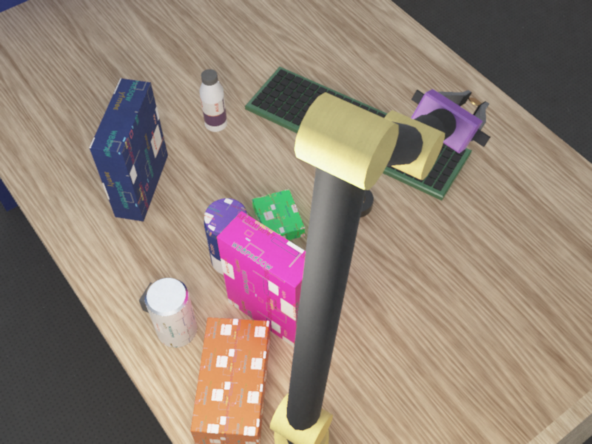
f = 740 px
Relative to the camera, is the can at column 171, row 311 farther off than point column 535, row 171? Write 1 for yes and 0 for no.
0
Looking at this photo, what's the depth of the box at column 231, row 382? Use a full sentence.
From the lens, the box at column 231, row 382 is about 110.2 cm away.
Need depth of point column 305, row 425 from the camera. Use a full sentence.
The estimated depth of point column 305, row 425 from the camera is 99.2 cm.
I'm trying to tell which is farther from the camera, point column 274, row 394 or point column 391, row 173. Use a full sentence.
Of point column 274, row 394 and point column 391, row 173, the camera is farther from point column 391, row 173.
